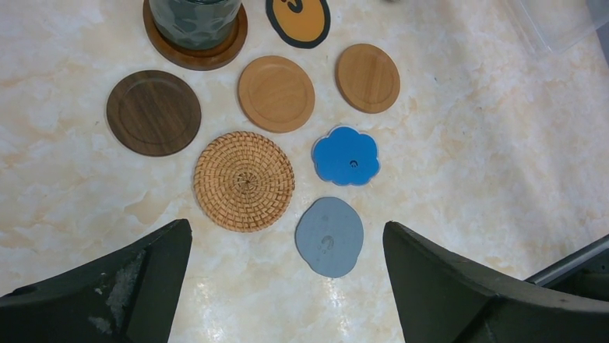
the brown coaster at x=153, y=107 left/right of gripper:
left
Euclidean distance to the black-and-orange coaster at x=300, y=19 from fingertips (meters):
0.341
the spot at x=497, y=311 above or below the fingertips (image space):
below
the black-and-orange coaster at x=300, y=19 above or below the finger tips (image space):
above
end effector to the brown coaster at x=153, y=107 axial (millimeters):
199
